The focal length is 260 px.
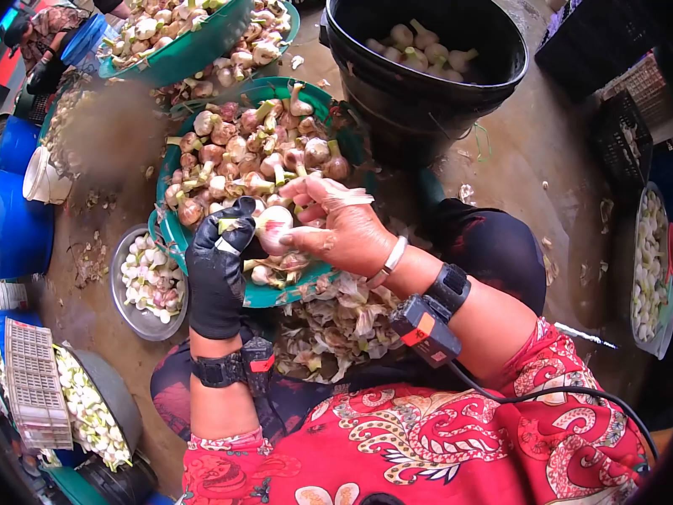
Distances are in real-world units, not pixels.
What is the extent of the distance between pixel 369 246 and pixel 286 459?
0.705 feet

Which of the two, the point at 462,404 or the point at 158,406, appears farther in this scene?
the point at 158,406

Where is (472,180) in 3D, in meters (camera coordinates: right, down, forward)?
(0.398, -0.207, 0.658)

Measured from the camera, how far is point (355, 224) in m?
0.225

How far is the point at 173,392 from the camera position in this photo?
26.3 cm

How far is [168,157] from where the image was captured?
0.535 meters

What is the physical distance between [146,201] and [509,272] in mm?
1010

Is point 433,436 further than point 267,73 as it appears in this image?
No

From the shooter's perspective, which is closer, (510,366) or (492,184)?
(510,366)

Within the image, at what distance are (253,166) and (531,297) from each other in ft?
1.981

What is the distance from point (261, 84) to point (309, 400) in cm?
69.0

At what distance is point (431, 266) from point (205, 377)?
261 millimetres

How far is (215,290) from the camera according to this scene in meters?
0.232

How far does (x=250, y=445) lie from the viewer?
0.234m

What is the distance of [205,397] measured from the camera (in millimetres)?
230

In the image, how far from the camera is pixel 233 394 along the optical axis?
9.74 inches

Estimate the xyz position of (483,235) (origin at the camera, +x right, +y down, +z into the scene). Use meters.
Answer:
(0.175, -0.019, 0.271)

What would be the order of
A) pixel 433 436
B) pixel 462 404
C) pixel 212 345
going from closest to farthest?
pixel 433 436 → pixel 462 404 → pixel 212 345

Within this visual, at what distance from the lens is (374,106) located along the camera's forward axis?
0.394 m

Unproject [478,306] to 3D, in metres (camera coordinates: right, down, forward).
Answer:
(0.131, 0.050, 0.209)

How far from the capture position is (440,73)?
1.441ft

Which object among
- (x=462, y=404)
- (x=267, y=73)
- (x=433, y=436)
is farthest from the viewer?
(x=267, y=73)

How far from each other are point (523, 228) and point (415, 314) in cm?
19.5
